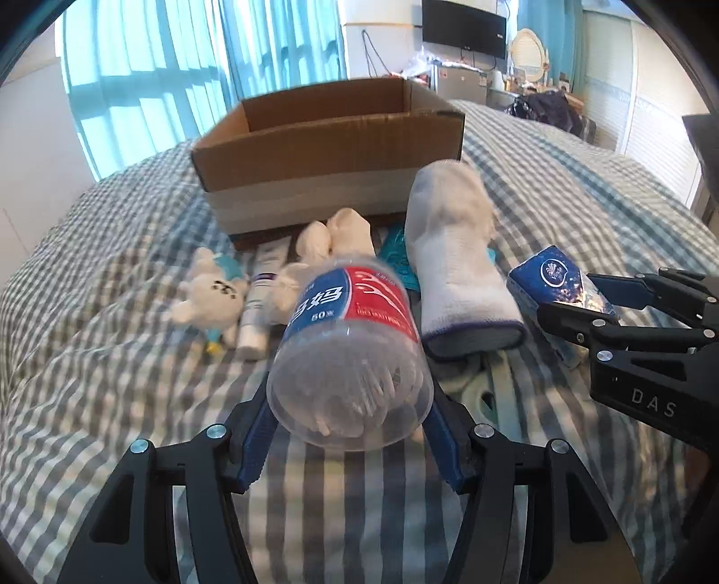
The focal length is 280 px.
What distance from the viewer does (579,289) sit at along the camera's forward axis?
0.12 meters

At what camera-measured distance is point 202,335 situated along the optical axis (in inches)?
7.10

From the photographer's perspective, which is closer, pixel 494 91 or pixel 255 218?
pixel 255 218

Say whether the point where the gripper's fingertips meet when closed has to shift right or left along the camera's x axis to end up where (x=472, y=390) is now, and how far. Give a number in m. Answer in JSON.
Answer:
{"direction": "right", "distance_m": 0.064}

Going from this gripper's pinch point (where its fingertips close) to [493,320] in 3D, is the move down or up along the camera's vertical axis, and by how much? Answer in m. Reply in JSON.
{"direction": "up", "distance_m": 0.029}

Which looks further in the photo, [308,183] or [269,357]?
[308,183]

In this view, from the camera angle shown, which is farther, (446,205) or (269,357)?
(269,357)

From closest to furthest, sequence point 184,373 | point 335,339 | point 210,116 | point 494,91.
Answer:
point 335,339 → point 184,373 → point 210,116 → point 494,91

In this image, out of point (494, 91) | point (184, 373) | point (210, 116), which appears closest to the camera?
point (184, 373)

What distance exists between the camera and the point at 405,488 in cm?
9.9

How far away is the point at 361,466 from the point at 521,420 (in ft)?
0.29

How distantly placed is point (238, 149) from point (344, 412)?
0.18 m

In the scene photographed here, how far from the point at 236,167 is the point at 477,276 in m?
0.18

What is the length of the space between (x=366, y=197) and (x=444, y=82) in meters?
1.88

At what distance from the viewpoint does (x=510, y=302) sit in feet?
0.40

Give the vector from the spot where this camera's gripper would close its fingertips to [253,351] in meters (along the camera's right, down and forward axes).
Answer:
(-0.061, -0.007, 0.037)

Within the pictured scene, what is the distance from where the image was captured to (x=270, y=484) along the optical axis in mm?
107

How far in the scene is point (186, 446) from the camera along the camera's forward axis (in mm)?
65

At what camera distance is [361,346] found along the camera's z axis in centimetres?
8.1

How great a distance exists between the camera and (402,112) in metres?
0.30

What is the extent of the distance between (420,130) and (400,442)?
200 millimetres

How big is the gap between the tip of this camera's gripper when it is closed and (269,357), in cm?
6.3

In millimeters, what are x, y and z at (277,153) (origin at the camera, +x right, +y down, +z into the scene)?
(-52, -111, 173)

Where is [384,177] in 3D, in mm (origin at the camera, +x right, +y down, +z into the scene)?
(27, -102, 199)

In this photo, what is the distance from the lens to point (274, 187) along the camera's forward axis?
0.20 metres

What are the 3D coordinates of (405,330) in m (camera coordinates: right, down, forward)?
(0.018, 0.007, 0.089)

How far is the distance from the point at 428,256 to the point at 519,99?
1473 millimetres
